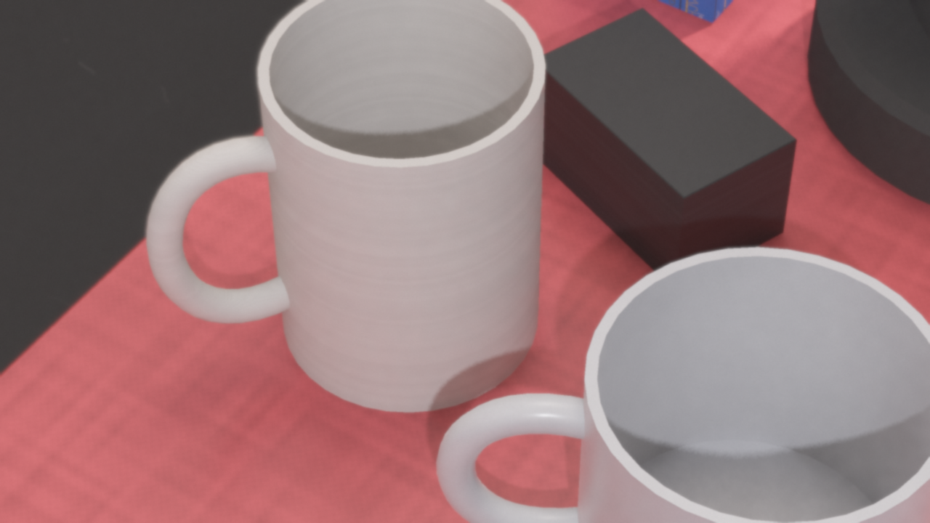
Measured from the camera, the mug at (731, 402) is 59.0 cm away.
The depth of point (567, 130) is 66.0 cm.
The block at (662, 144) lies at roughly 63.3 cm from the camera.
The camera sees point (177, 199) at a depth of 56.8 cm.
